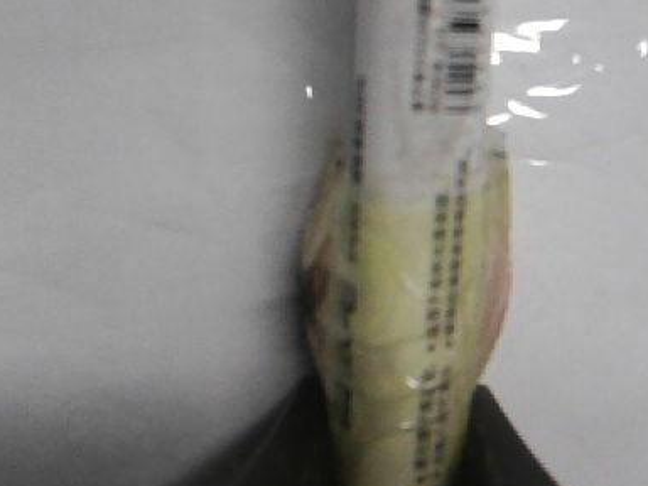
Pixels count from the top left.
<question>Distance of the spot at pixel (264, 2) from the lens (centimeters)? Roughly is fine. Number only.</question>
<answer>11</answer>
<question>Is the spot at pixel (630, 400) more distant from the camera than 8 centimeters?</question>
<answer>yes</answer>
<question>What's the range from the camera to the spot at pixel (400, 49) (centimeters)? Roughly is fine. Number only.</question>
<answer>8</answer>
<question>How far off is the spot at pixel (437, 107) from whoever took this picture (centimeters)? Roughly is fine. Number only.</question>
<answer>8</answer>
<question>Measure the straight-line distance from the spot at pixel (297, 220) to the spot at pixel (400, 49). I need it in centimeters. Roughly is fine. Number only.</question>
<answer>4</answer>
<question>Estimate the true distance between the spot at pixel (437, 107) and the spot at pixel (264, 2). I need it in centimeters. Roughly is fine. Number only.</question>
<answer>4</answer>
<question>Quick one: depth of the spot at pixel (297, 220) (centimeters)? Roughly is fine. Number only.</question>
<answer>12</answer>
